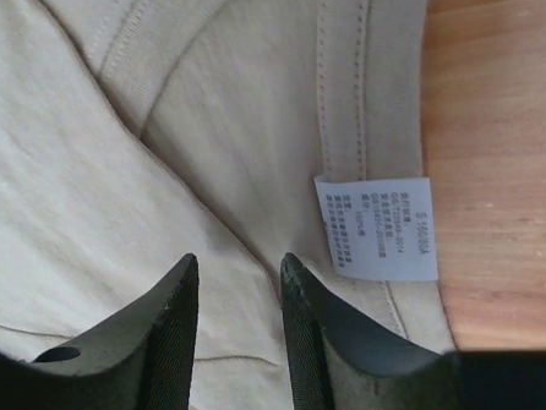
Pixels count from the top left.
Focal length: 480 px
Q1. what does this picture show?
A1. A close-up of beige fabric with stitched seams and a printed tag, lying on a wooden surface with black gripper fingers in front.

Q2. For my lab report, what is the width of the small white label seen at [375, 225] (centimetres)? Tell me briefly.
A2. It's about 2.9 cm across.

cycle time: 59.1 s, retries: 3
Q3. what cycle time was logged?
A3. 59.1 s

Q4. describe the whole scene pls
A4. A piece of beige stitched fabric, which looks like a garment, covers most of a wood-grain surface. A white printed tag sticks out from a seam on the right. Two black gripper fingers reach in from the bottom edge, set apart from each other.

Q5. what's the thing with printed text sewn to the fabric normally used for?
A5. Giving garment size and material info

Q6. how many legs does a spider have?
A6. Eight

